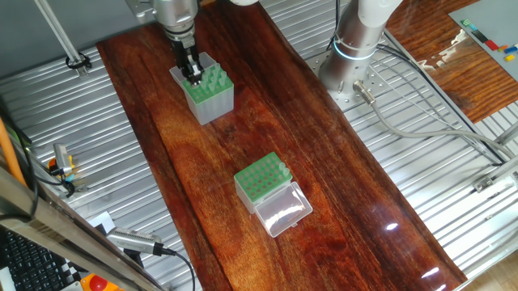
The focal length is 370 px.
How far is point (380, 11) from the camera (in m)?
0.921
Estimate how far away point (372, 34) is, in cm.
99.7
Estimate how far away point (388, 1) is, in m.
0.896
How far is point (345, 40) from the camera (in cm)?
104.1
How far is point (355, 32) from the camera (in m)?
0.997
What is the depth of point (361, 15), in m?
0.940
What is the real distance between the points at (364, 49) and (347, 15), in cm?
11.3
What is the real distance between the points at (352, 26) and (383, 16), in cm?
8.1
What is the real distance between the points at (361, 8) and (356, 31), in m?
0.085
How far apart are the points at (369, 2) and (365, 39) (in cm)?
13.6
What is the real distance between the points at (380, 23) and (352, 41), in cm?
8.8
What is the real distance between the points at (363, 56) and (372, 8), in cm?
18.8
